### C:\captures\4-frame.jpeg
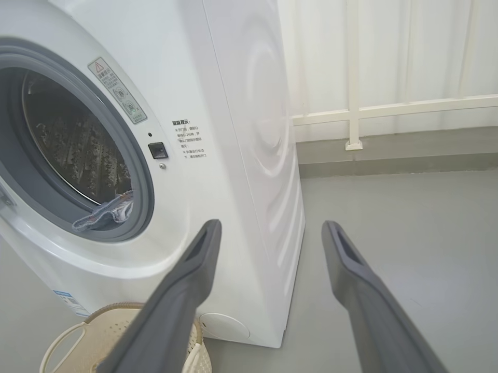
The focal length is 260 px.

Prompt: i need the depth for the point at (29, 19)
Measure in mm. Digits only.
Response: 312

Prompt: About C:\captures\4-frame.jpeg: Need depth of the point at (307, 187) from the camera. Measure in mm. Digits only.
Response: 1103

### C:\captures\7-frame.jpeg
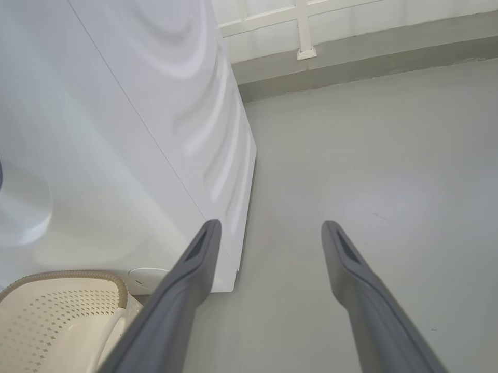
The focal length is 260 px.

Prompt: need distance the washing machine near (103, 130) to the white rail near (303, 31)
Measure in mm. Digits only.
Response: 954

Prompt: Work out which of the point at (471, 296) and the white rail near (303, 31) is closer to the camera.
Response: point at (471, 296)

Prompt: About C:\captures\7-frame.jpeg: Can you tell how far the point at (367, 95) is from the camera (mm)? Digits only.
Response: 851

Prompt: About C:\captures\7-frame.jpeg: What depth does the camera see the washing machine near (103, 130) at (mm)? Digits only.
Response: 231

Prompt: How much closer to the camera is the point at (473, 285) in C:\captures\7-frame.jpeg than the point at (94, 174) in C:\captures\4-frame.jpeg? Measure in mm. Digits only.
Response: 199

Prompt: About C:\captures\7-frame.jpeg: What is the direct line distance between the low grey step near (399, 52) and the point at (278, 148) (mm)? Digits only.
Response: 534

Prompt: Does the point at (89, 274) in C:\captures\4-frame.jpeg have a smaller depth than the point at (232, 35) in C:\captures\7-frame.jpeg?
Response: Yes.

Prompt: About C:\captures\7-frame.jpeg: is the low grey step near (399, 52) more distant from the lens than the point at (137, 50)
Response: Yes.

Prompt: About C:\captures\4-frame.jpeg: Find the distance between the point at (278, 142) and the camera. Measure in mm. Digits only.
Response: 542

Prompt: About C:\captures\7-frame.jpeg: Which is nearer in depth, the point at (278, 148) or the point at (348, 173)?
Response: point at (348, 173)

